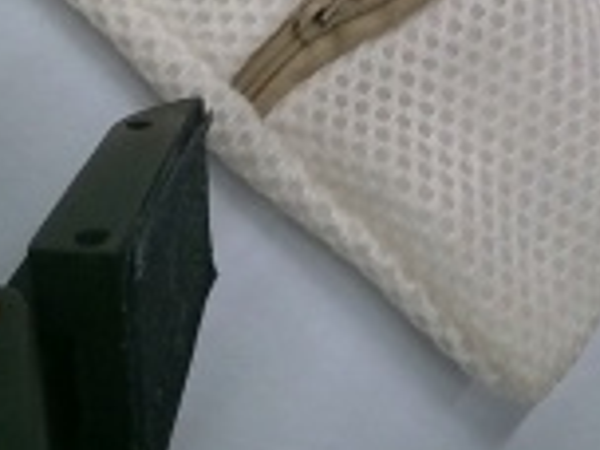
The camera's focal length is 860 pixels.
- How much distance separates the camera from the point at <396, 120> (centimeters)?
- About 16.3 cm.
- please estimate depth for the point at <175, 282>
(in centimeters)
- About 9.2 cm.
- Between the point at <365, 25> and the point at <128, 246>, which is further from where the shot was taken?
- The point at <365, 25>.
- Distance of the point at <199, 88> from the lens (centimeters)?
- About 15.7 cm.
